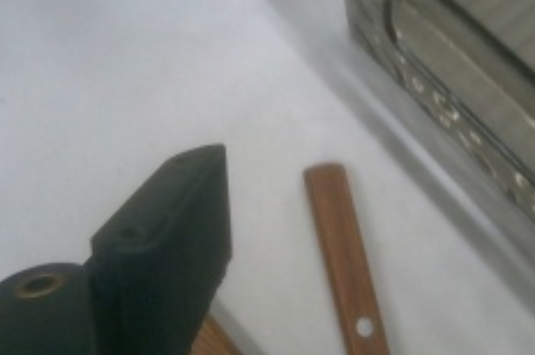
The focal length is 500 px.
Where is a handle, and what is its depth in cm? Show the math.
Pixel: (328, 194)
Edge pixels: (335, 297), (373, 288)
Size in the image = sqrt((373 - 335)^2 + (297 - 288)^2) = 39 px
Real size ≈ 1.4 cm
Distance = focal length * real size / size in the image = 500 * 1.4 / 39 = 17.9 cm
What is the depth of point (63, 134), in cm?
22.2
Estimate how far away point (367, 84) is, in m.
0.22
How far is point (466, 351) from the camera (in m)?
0.17
